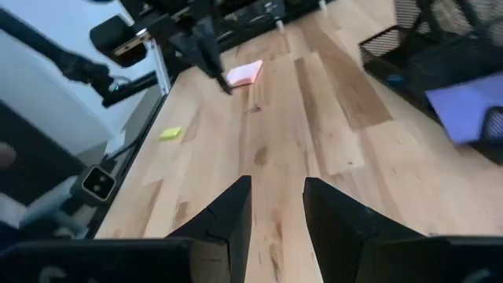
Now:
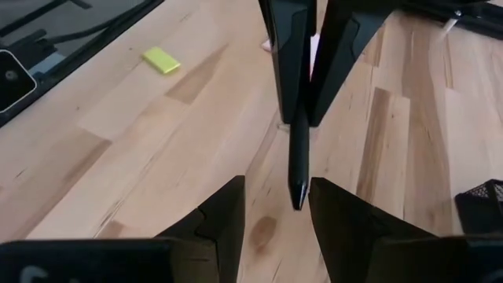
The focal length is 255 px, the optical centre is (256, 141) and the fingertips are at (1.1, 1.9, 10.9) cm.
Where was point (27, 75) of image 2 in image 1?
[109, 176]
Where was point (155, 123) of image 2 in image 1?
[181, 157]
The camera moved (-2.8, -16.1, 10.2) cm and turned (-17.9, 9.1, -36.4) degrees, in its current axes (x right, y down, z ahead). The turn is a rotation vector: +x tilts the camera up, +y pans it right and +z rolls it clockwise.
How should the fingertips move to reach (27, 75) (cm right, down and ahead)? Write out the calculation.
Same point in image 1: (109, 176)
Lens distortion: small
Without the rotation = (109, 176) rotated by (17.9, -9.1, 36.4) degrees = (75, -27)
Shift in y = -27 - 75 = -102 px
Pixels from centre = -27 - 141 = -168 px
Depth = (focal length × move down - pixels from centre × move ahead) / shift = (255 × (-16.1) - (-168) × 10.2) / (-102) = (-4105.5 - (-1713.6)) / (-102) = -2391.9 / (-102) = 23.4 cm
Right of the camera ≈ -21.3 cm
Down from the camera ≈ -6.2 cm
From the fingertips = (right, down, depth) - fingertips = (-21.3, -6.2, 23.4) - (1.1, 1.9, 10.9) = (-22.4, -8.1, 12.5) cm
If I closed now, would that point be between the fingertips? no
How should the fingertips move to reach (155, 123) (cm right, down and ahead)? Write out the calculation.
Same point in image 1: (181, 157)
Lens distortion: small
Without the rotation = (181, 157) rotated by (17.9, -9.1, 36.4) degrees = (163, 11)
Shift in y = 11 - 123 = -112 px
Pixels from centre = 11 - 141 = -130 px
Depth = (focal length × move down - pixels from centre × move ahead) / shift = (255 × (-16.1) - (-130) × 10.2) / (-112) = (-4105.5 - (-1326)) / (-112) = -2779.5 / (-112) = 24.8 cm
Right of the camera = (x - centre x) × depth / focal length = (155 - 256) × 24.8 / 255 = -9.8 cm
Down from the camera = (y - centre y) × depth / focal length = (123 - 141) × 24.8 / 255 = -1.8 cm
From the fingertips = (right, down, depth) - fingertips = (-9.8, -1.8, 24.8) - (1.1, 1.9, 10.9) = (-10.9, -3.7, 13.9) cm
If I closed now, would that point be between the fingertips? no
